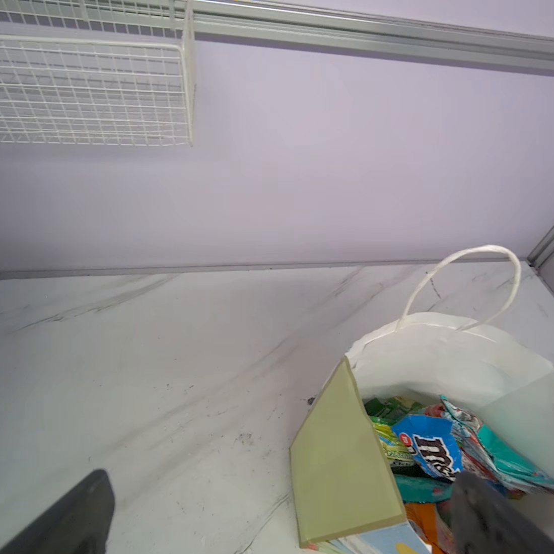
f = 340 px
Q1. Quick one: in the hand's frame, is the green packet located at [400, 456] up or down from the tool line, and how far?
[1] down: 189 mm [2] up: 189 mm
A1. [1] down: 189 mm

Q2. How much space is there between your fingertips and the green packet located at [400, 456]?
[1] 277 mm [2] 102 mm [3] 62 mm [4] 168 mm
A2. [1] 277 mm

